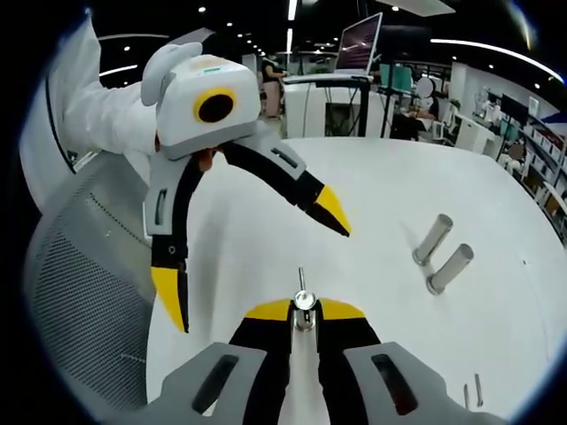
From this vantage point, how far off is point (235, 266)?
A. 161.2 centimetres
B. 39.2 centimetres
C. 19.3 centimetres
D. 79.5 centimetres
C

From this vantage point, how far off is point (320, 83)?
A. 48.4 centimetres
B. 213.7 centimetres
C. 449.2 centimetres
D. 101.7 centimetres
A

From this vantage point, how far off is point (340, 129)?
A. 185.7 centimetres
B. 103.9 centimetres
A

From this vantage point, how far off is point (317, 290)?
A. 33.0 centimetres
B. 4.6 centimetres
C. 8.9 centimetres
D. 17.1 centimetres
D

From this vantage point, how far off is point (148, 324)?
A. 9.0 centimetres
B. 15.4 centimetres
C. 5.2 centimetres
B

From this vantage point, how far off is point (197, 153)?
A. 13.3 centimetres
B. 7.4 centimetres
A

